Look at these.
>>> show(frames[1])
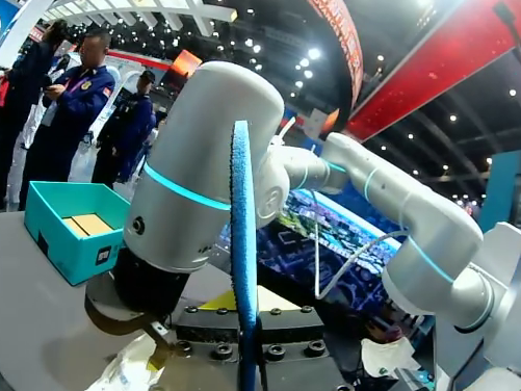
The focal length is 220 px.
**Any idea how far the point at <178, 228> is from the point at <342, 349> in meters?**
around 2.67 metres

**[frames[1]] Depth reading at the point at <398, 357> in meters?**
around 1.23 metres

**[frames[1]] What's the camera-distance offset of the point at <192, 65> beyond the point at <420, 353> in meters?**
around 4.66 metres

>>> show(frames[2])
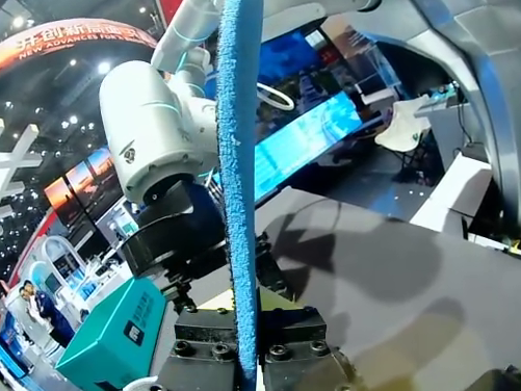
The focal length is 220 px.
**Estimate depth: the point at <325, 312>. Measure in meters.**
around 0.28 metres

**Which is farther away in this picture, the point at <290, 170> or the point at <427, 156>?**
the point at <290, 170>

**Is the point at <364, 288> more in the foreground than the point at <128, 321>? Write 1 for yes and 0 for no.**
1

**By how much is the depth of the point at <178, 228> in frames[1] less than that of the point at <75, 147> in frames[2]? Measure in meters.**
3.73 metres

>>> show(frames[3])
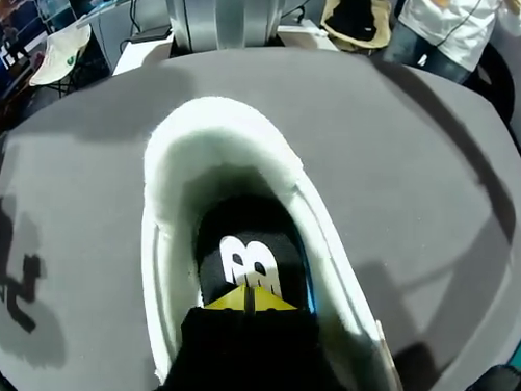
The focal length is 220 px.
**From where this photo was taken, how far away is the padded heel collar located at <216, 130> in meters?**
around 0.06 metres

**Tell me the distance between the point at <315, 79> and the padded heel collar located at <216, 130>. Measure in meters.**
around 0.24 metres

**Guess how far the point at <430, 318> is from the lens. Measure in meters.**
around 0.14 metres

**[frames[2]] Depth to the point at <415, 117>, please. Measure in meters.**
around 0.83 metres

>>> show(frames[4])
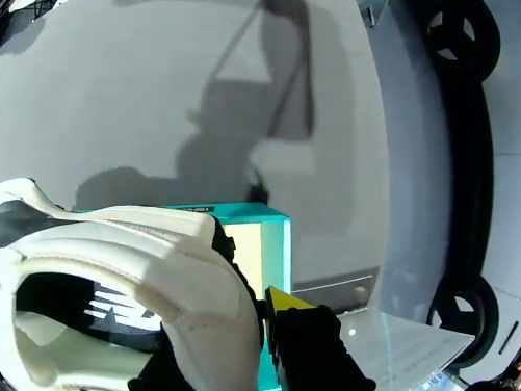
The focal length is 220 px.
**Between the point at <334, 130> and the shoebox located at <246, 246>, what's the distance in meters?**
around 0.27 metres

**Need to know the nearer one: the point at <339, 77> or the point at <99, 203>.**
the point at <99, 203>

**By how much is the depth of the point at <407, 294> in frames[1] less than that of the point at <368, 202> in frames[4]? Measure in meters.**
0.16 metres

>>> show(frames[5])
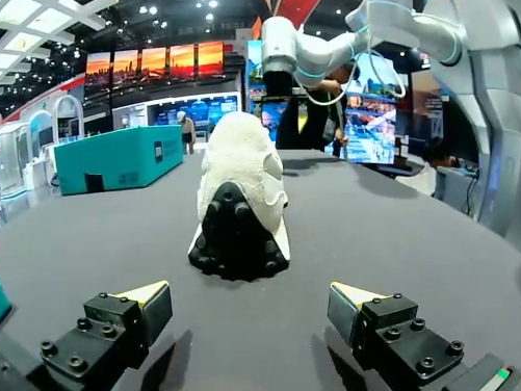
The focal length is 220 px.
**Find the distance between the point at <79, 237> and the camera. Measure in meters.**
around 0.22 metres

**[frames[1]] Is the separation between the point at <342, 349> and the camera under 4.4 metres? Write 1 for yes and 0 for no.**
1

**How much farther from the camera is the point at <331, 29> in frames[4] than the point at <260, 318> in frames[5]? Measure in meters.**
0.25 metres

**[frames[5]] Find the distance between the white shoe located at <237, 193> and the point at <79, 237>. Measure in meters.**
around 0.26 metres

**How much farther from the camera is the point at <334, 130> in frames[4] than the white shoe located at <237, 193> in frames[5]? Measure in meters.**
0.24 metres

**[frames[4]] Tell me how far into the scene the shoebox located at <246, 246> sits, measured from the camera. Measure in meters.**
around 0.37 metres

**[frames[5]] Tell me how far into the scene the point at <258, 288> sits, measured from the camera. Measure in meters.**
around 0.16 metres

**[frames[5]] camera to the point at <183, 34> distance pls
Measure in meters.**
around 4.47 metres

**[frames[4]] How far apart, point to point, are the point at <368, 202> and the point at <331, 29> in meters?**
around 0.40 metres

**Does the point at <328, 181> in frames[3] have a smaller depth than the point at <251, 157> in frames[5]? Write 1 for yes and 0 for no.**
0

